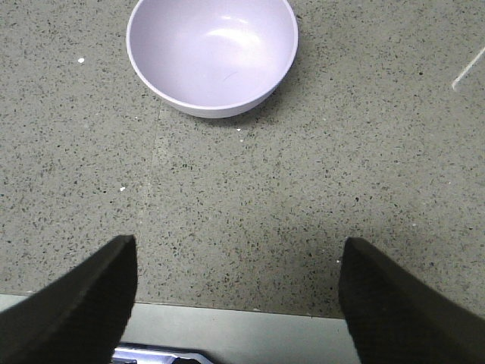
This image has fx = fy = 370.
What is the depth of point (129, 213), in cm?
30.5
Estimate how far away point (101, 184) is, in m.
0.313
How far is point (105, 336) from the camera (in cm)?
9.4
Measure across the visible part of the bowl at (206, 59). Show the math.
True span: about 12.3 cm
Opposite edges: (130, 59), (293, 59)
Span in the image = 293 - 130 = 163 px
